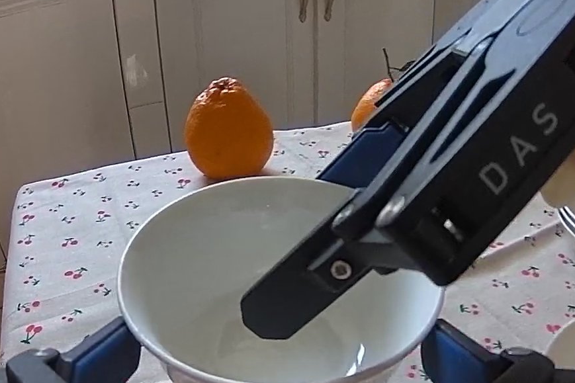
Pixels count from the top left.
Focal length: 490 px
the orange located at column 227, row 127 aperture needed: 89 millimeters
the white bowl located at column 186, row 270 / the orange located at column 227, row 127 distance: 273 millimeters
foreground pick, the white bowl located at column 186, row 270 vs the orange located at column 227, row 127: the white bowl
